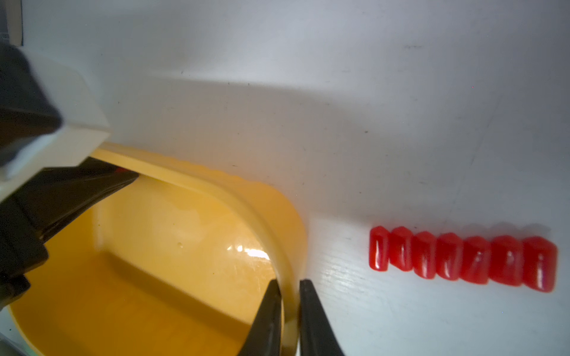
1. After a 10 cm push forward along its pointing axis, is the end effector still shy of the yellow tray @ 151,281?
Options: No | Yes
No
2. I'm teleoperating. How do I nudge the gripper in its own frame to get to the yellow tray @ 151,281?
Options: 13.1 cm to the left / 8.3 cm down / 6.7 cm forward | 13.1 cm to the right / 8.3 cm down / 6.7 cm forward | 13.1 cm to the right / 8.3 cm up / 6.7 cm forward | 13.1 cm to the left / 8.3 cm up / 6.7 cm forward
13.1 cm to the left / 8.3 cm down / 6.7 cm forward
